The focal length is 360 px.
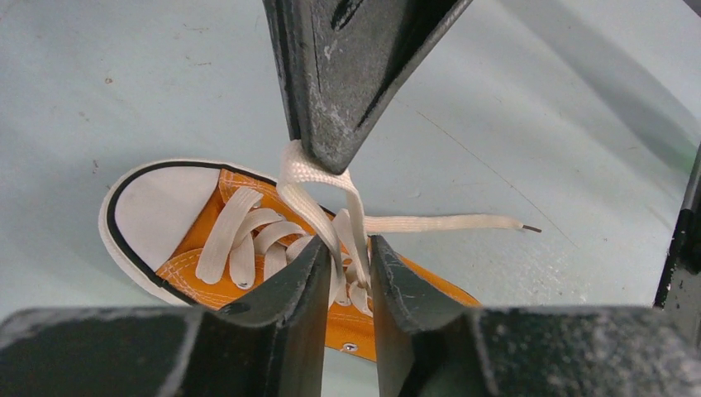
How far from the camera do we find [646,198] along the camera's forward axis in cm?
36.1

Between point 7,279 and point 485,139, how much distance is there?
340mm

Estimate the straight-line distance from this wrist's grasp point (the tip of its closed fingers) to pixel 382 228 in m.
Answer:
0.115

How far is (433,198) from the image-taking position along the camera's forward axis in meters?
0.282

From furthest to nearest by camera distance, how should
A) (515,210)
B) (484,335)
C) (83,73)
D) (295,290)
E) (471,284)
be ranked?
(515,210) → (471,284) → (83,73) → (295,290) → (484,335)

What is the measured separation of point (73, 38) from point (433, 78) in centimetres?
26.5

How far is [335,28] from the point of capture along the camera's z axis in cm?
8.4

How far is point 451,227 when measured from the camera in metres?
0.280

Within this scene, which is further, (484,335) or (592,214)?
(592,214)

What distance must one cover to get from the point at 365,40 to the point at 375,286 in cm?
8.4

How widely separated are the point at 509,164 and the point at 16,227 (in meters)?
0.350

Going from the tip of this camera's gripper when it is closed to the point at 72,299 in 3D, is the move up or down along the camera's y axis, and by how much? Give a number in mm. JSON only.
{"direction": "down", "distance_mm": 38}

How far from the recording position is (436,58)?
0.319 meters

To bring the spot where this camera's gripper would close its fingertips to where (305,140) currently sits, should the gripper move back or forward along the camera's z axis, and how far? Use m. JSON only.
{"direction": "back", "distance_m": 0.060}

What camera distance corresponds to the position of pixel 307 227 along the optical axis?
199 mm

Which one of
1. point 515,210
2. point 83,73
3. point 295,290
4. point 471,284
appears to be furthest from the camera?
point 515,210

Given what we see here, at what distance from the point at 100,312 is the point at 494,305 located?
286 millimetres

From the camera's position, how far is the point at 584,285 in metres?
0.308

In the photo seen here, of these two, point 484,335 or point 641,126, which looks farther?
point 641,126

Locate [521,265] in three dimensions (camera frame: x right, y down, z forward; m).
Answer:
(0.139, 0.054, 0.293)

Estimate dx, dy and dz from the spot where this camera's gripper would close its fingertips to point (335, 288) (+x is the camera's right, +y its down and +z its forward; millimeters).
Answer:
(-6, 24, 16)

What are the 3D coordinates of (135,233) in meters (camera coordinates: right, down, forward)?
(-0.107, 0.017, 0.174)

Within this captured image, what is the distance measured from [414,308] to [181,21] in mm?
271

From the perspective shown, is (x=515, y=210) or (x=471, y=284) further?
(x=515, y=210)

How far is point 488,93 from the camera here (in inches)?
12.91

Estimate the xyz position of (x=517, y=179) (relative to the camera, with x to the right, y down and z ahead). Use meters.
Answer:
(0.145, -0.017, 0.313)

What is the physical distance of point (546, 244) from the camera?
1.003 feet
